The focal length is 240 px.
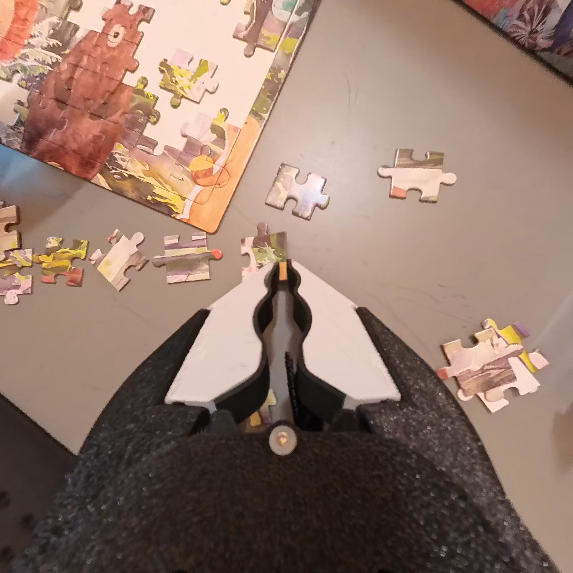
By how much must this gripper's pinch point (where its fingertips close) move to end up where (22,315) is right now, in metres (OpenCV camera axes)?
(-0.195, 0.036, 0.026)

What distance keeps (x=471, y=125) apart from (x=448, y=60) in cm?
5.0

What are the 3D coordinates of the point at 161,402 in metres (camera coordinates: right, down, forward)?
(-0.033, 0.030, 0.063)

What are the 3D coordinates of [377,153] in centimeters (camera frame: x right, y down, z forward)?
(6.3, -9.2, 16.7)

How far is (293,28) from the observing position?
0.176 metres

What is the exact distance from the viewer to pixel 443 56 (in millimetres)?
167

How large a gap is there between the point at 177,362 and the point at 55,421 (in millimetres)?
178

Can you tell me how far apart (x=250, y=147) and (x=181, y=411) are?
17.4cm

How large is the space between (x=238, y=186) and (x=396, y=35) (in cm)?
15.5

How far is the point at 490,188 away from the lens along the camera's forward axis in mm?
160

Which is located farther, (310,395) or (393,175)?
(393,175)

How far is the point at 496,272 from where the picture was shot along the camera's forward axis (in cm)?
15.6

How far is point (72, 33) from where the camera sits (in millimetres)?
189

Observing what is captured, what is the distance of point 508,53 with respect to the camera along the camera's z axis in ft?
0.538

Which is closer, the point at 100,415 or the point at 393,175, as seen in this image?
the point at 100,415

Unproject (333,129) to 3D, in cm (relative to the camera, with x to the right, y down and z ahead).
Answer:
(3.3, -11.1, 17.0)

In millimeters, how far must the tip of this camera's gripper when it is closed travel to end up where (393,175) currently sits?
96

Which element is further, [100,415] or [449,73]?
[449,73]

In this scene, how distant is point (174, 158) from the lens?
177 millimetres

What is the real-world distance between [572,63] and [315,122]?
0.164 meters

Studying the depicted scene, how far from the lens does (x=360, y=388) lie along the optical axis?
0.217ft

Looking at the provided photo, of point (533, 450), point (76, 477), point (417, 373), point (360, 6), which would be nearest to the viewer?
point (76, 477)

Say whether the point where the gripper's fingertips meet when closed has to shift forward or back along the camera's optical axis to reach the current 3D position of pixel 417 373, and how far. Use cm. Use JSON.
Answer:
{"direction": "back", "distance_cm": 8.3}

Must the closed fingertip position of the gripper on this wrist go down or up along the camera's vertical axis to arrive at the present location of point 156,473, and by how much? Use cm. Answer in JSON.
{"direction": "down", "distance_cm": 5.1}

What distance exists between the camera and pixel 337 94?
17.2 cm

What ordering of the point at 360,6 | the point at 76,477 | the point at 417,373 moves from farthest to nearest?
the point at 360,6
the point at 417,373
the point at 76,477

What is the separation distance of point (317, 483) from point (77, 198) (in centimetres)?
23.6
